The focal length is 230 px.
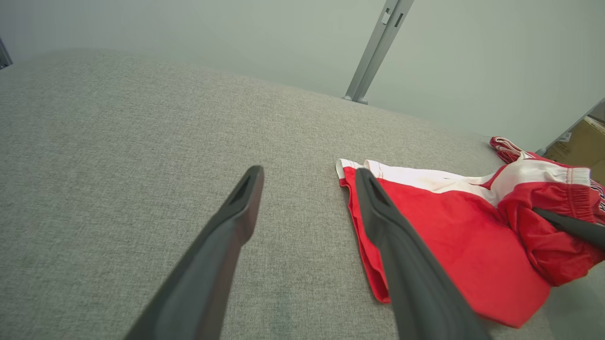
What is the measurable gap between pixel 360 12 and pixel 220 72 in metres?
0.400

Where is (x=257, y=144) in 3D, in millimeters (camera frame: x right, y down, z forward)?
(-50, -21, 251)

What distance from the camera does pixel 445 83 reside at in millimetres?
734

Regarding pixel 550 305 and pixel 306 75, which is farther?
pixel 306 75

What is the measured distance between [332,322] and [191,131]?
0.213 m

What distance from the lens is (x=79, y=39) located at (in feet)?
1.561

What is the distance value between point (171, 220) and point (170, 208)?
10 millimetres

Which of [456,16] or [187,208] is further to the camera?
[456,16]

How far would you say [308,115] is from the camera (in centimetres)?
32.8

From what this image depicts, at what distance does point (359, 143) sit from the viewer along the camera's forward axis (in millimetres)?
310

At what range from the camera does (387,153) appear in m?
0.311

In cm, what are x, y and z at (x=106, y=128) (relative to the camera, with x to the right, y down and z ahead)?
(-18.4, -3.3, 20.9)

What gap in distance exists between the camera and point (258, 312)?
14.9 cm

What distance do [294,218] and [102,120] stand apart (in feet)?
0.677

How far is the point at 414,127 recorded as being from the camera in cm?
40.2

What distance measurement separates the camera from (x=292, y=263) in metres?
0.175
